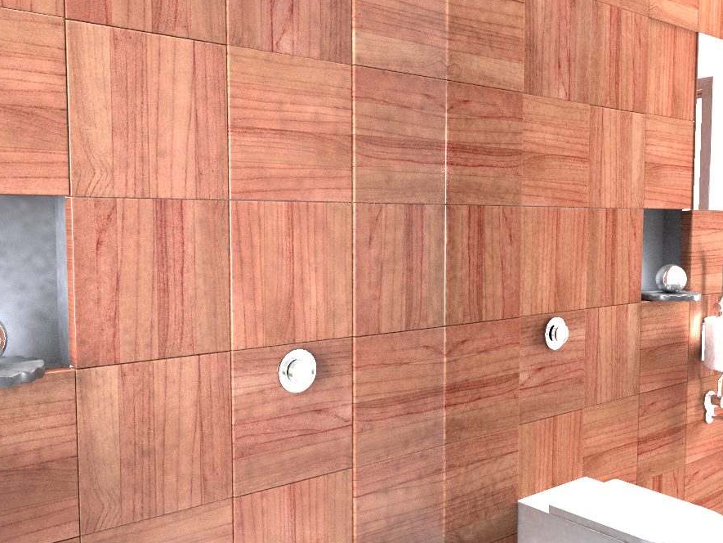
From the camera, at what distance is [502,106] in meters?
1.71

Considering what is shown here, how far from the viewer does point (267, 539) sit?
5.29 ft

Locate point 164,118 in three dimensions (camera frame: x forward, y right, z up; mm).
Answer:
(1428, -386, 299)

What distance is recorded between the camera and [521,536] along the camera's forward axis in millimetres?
1716

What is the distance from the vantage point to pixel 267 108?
5.11 feet

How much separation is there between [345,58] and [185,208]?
53 centimetres

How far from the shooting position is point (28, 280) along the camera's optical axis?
4.61 feet

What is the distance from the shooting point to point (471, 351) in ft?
5.98

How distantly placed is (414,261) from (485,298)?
0.20 meters

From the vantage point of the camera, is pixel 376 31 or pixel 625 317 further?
pixel 376 31

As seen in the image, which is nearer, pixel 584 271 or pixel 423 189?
pixel 584 271

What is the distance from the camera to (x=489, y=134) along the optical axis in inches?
68.7

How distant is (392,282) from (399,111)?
0.42 metres

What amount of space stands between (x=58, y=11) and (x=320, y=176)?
617 millimetres

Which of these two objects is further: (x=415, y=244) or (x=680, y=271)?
(x=415, y=244)

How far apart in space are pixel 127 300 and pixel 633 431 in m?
1.04

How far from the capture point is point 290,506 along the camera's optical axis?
5.40ft

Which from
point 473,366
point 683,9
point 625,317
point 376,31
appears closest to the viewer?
point 683,9

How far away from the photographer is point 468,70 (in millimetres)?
1793

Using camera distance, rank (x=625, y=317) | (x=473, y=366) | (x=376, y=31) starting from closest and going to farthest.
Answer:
(x=625, y=317) → (x=376, y=31) → (x=473, y=366)

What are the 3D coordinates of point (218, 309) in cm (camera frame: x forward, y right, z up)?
(152, -30, -8)

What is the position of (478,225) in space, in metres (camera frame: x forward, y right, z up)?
(1.79, 0.29, 0.11)

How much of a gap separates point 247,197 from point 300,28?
40cm
